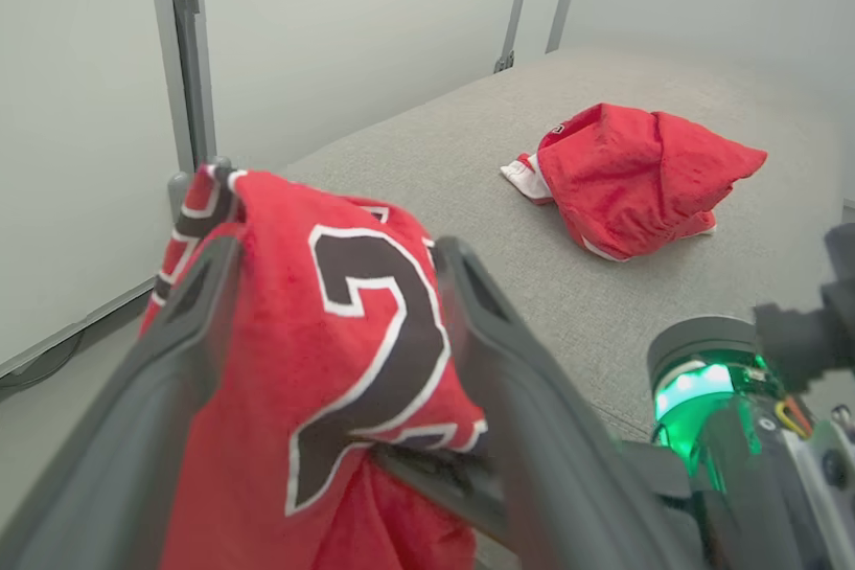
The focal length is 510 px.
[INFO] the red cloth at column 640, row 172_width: 16 centimeters.
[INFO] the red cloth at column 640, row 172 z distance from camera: 41 centimeters.
